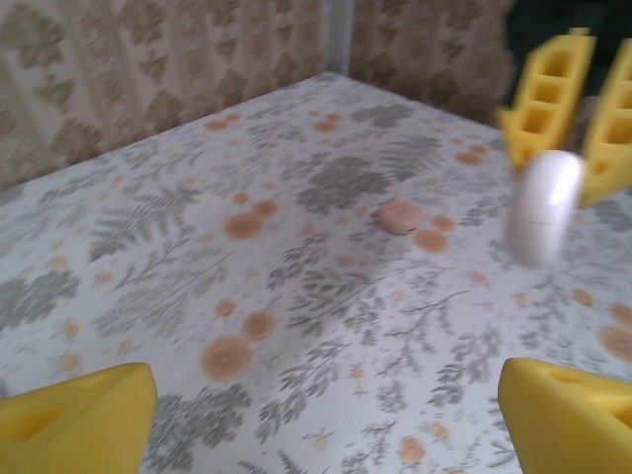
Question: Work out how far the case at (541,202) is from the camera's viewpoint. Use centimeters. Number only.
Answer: 13.7

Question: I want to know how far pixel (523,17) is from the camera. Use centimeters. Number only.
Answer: 16.9

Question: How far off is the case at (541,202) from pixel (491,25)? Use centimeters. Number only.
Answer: 65.3

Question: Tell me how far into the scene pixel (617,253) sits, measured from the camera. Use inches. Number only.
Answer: 17.6

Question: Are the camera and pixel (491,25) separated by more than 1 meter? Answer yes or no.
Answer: no

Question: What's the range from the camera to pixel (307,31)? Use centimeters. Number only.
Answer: 78.6

